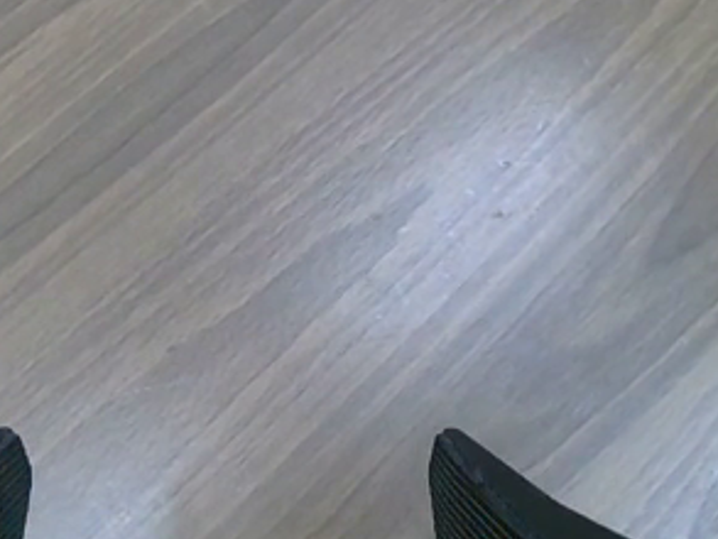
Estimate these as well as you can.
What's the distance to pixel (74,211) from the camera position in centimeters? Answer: ~29.1 centimetres
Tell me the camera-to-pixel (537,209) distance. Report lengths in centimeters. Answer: ~30.6 centimetres
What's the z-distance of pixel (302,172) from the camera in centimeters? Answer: ~30.2 centimetres
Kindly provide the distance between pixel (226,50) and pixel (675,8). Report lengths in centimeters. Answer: ~14.6 centimetres
